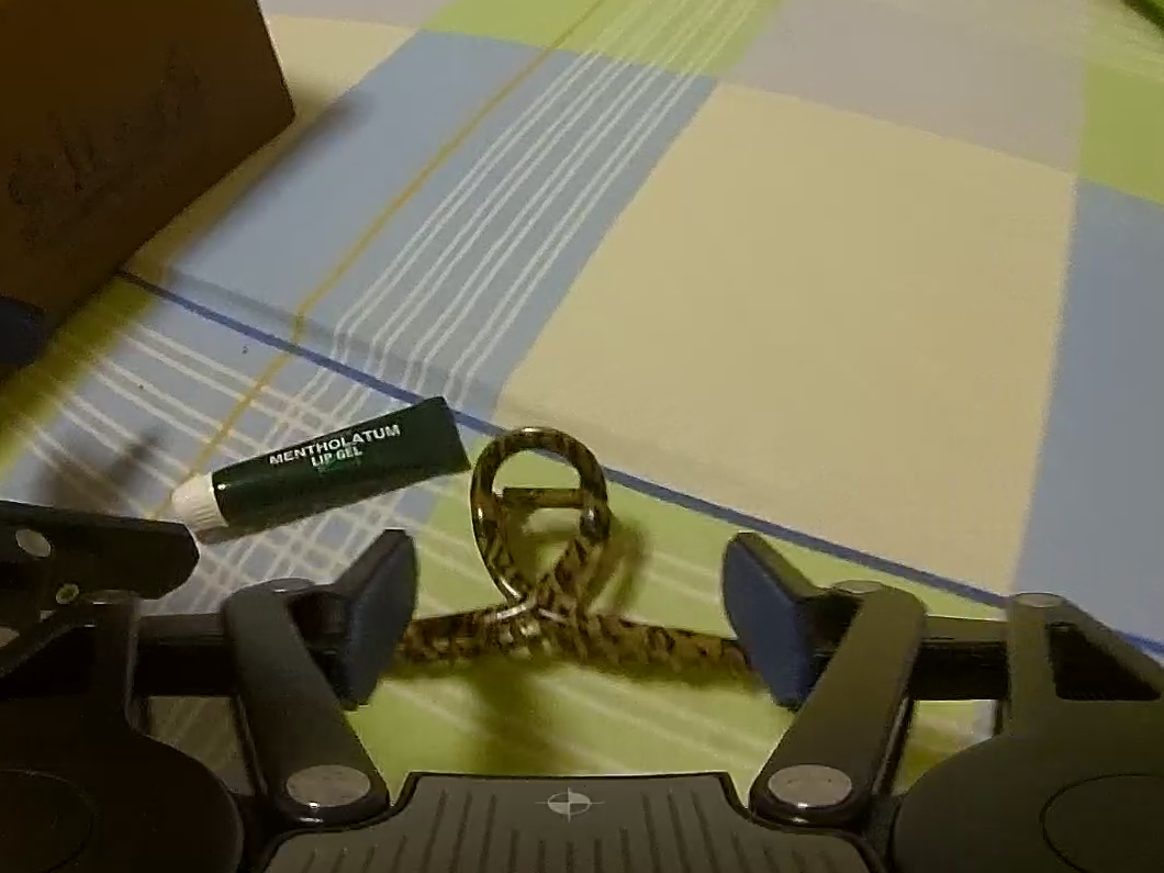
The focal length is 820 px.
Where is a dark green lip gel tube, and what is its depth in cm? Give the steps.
Pixel: (328, 462)
Opposite edges: (307, 439), (329, 511)
Apparent size = √((329 - 307)² + (511 - 439)²) = 75 px
Physical size ≈ 2.1 cm
Depth = focal length · physical size / apparent size = 820 · 2.1 / 75 = 23.0 cm
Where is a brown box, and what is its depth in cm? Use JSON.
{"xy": [43, 76], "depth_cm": 22.4}
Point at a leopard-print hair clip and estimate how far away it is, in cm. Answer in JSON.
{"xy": [543, 560], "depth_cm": 20.2}
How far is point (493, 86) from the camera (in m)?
0.327
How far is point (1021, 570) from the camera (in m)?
0.180
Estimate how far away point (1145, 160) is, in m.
0.262
